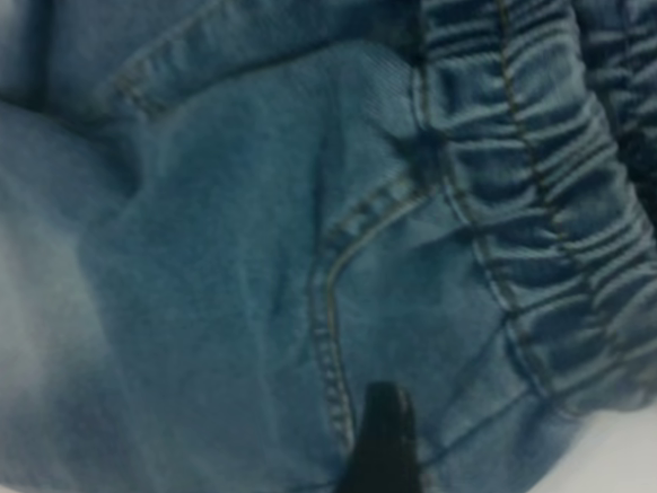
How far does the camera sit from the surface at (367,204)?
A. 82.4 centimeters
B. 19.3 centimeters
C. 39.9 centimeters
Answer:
B. 19.3 centimeters
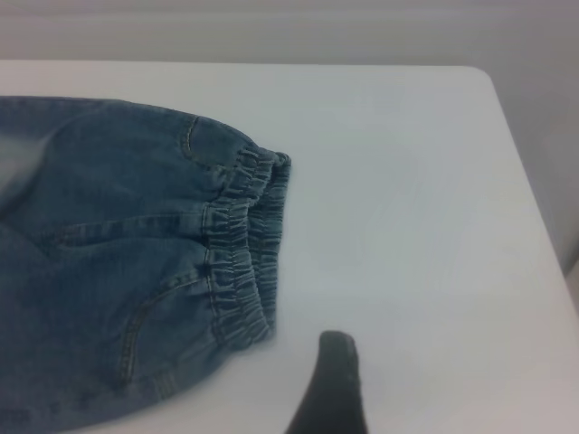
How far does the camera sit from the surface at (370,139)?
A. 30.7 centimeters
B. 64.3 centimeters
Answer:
B. 64.3 centimeters
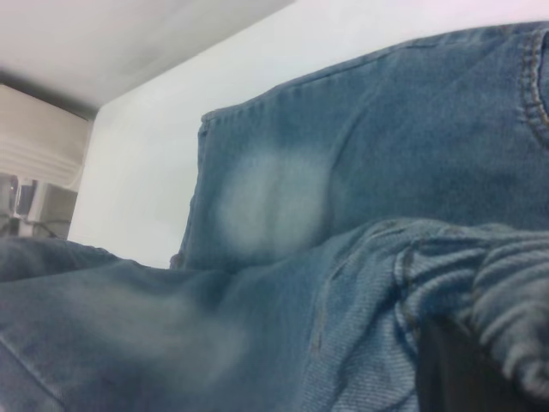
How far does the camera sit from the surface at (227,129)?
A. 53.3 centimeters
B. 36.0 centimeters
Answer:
A. 53.3 centimeters
